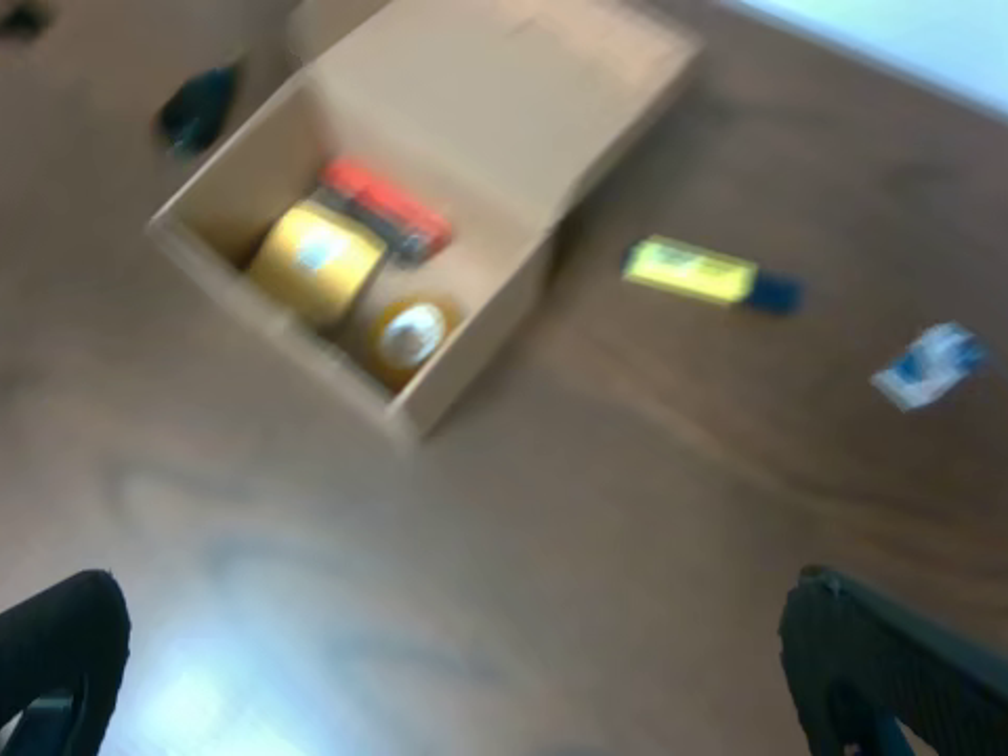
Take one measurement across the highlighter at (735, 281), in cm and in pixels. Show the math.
Actual size ≈ 11.7 cm
Endpoints: (626, 255), (802, 298)
Size in pixels = √((802 - 626)² + (298 - 255)²) = 181 px
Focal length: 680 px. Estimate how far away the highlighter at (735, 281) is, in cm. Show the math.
Distance from the camera = focal length · actual size / size in pixels = 680 · 11.7 / 181 = 44.0 cm
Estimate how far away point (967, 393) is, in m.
0.44
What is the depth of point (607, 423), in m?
0.45
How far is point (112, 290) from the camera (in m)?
0.50
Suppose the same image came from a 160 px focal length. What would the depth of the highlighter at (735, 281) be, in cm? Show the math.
Distance from the camera = focal length · actual size / size in pixels = 160 · 11.7 / 181 = 10.3 cm
